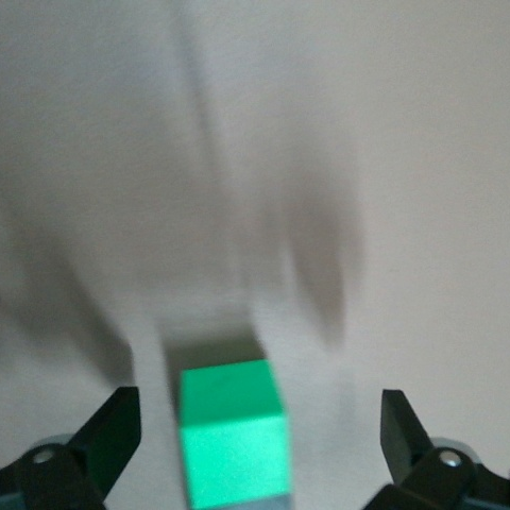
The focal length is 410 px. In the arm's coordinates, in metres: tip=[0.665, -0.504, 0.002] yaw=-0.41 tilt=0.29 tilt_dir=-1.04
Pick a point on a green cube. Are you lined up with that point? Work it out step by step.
Green cube: at (234, 417)
Where the gripper would land: (262, 415)
Error right in the image ≈ -0.013 m
Error up in the image ≈ 0.017 m
Image right, in the arm's axes = (cos(yaw), sin(yaw)) = (cos(-0.41), sin(-0.41)) = (0.917, -0.399)
Image up, in the arm's axes = (-sin(yaw), cos(yaw)) = (0.399, 0.917)
Move = error right * image right + error up * image up = -0.013 * (0.917, -0.399) + 0.017 * (0.399, 0.917) = (-0.005, 0.021) m
Target = tip + move = (0.665, -0.504) + (-0.005, 0.021) = (0.660, -0.483) m
Distance to move = sqrt((-0.005)^2 + 0.021^2) = 0.022 m
Lined up (within 0.02 m)? 0.022 >= 0.02, so no
